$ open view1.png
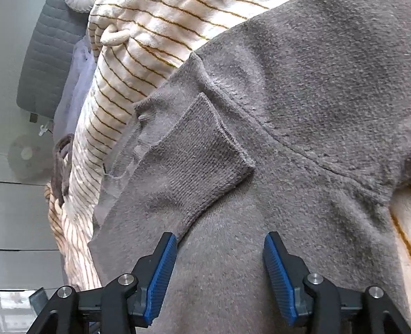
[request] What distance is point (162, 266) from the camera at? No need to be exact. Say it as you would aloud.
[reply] eighty-nine millimetres
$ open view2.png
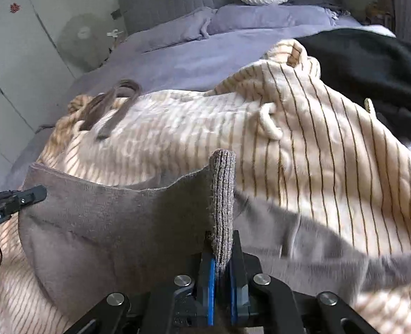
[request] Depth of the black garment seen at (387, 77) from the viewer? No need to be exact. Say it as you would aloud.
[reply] two hundred ninety-two millimetres
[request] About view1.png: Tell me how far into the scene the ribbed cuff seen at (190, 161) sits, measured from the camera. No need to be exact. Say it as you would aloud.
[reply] one hundred eighty-six millimetres
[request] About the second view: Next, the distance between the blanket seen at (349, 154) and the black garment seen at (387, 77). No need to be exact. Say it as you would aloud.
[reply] two hundred thirty-nine millimetres
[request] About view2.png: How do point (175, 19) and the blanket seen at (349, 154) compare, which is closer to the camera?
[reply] the blanket seen at (349, 154)
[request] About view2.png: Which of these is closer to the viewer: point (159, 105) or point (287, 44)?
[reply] point (287, 44)
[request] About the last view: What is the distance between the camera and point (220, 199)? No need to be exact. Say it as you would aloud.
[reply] one hundred one millimetres
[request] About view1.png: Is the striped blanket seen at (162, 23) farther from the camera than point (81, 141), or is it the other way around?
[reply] point (81, 141)
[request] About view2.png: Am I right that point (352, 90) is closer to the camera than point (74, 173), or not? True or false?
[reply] true
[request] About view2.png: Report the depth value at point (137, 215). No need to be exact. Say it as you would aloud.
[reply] one hundred fifty-nine millimetres
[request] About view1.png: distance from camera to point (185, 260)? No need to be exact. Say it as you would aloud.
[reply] one hundred seventy-six millimetres
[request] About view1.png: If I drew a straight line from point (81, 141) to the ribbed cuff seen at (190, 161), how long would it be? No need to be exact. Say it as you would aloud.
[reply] two hundred eighty-six millimetres
